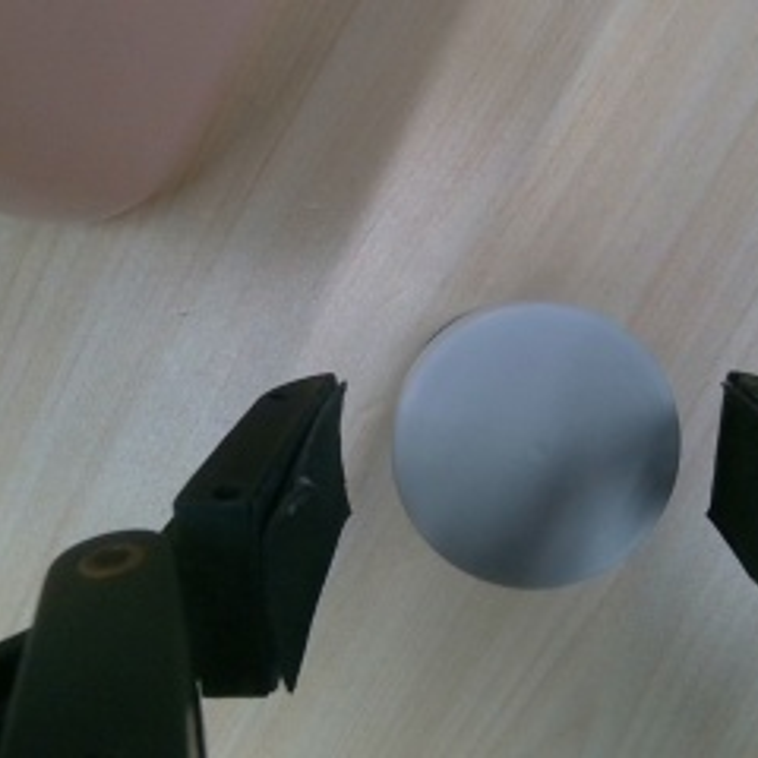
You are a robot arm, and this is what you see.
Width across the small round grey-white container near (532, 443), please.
roughly 0.039 meters
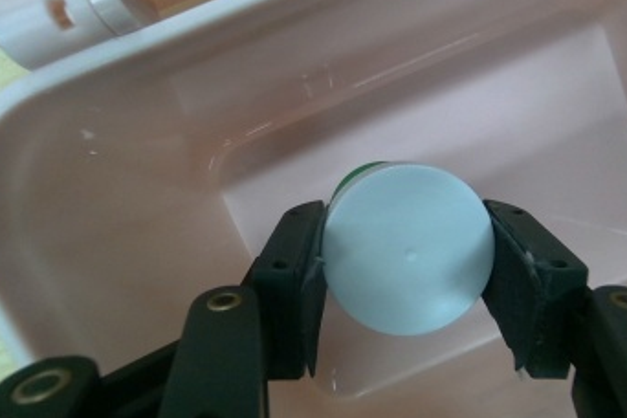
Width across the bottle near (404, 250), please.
roughly 0.040 meters
